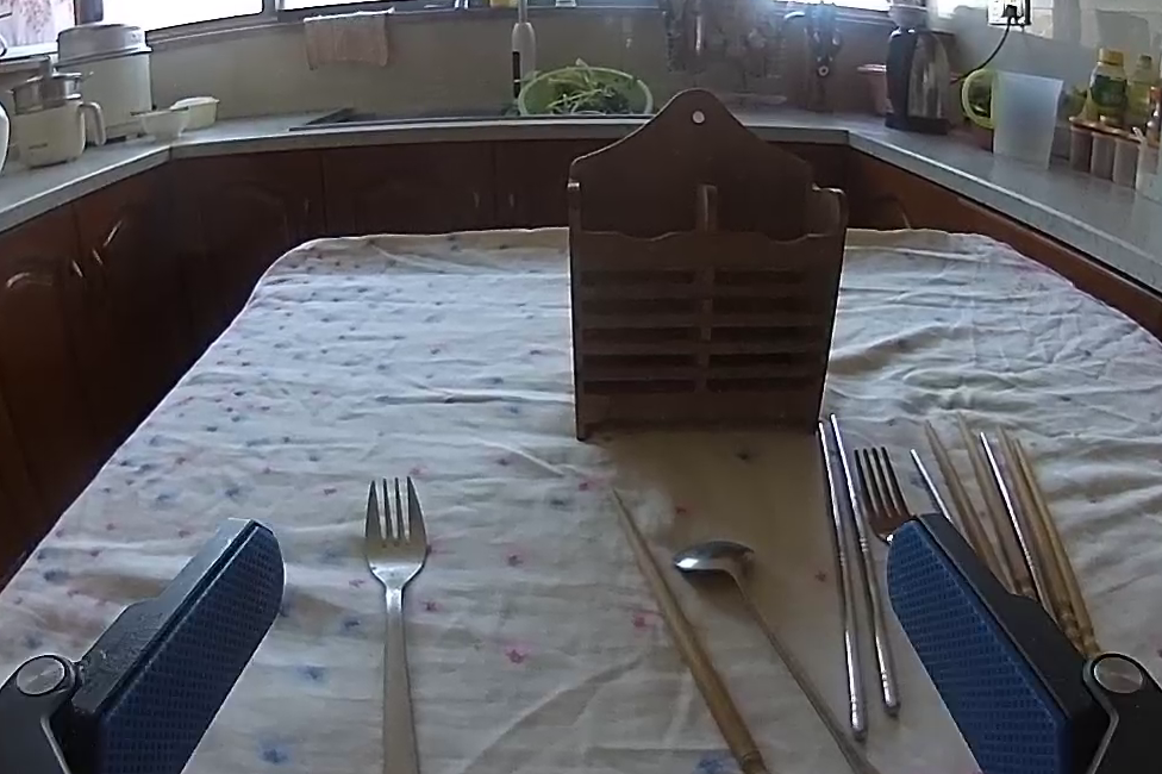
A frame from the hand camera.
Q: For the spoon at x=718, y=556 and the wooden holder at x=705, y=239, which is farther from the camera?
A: The wooden holder is deeper.
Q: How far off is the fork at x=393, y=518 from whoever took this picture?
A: Approximately 0.321 metres.
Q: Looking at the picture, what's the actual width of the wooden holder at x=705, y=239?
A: I'd say 0.143 metres.
